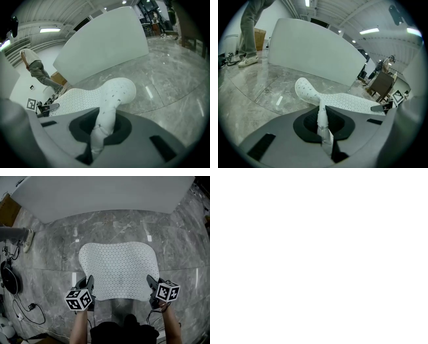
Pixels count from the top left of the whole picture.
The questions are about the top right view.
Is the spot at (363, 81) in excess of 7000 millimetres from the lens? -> no
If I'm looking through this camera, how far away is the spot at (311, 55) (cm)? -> 49.0 centimetres
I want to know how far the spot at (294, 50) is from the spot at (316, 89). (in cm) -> 47.5 centimetres
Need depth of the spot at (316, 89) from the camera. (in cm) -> 39.8 centimetres
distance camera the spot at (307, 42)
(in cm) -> 40.6 centimetres
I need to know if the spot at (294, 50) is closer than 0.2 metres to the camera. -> no
